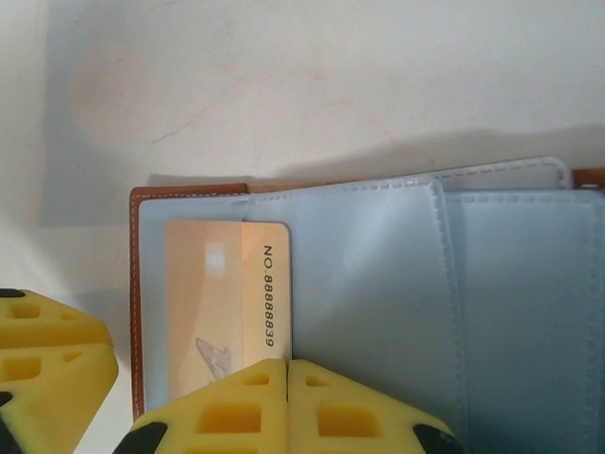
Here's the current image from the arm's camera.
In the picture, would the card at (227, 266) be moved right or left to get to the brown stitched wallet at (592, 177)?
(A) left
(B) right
(B) right
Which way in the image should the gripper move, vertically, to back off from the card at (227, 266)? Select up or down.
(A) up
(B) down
(B) down
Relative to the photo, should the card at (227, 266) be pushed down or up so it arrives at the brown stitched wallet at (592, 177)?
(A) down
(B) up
(B) up
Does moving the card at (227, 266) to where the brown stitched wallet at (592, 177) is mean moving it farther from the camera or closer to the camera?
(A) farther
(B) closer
(B) closer
